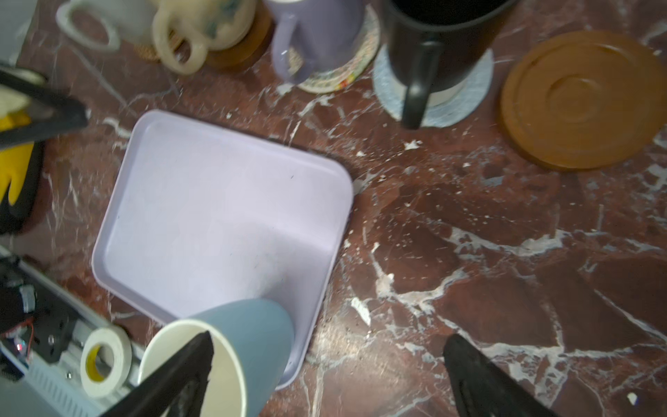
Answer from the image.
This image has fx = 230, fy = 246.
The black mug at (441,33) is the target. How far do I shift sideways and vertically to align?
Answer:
right by 63 millimeters; up by 112 millimeters
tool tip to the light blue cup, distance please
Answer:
99 millimeters
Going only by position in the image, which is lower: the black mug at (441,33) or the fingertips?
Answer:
the fingertips
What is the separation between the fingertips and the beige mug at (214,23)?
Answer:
288 millimeters
